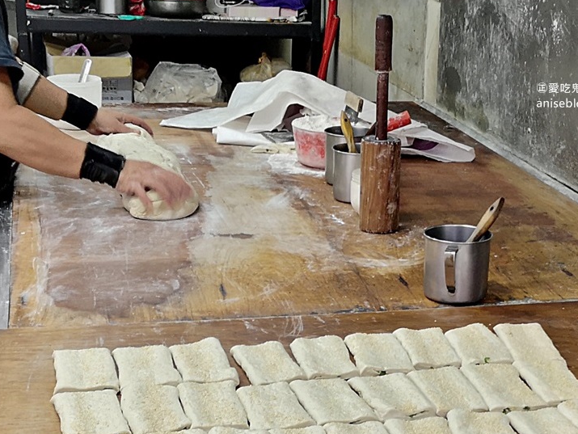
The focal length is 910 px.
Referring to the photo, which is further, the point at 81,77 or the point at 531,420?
the point at 81,77

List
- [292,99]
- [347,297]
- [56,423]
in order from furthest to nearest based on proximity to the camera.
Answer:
[292,99] > [347,297] > [56,423]

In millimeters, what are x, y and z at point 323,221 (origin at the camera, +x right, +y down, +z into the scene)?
(82, 10, 2163)

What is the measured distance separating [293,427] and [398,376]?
22 centimetres

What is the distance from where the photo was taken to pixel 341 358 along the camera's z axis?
1.43 metres

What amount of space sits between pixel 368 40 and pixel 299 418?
146 inches

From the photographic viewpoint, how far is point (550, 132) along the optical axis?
8.40ft

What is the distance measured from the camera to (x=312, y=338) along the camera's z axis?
152cm

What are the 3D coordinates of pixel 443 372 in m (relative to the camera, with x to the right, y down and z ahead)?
(0.24, 0.24, 1.40)

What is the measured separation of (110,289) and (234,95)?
1.61 metres

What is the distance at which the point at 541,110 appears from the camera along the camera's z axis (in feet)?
8.59

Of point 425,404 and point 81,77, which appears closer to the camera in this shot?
point 425,404

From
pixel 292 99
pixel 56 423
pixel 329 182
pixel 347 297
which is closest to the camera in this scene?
pixel 56 423

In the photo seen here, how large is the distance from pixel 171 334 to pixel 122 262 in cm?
40

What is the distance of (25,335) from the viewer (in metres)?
1.49

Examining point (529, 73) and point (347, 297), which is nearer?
point (347, 297)

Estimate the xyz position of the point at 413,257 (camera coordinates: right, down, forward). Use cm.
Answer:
(26, 9, 192)

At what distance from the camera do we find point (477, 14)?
3106 mm

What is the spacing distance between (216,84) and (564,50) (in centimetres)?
294

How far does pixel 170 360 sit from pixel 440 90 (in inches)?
92.2

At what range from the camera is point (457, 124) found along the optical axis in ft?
10.8

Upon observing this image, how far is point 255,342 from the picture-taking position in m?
1.51

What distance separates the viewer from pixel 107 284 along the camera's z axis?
1757 millimetres
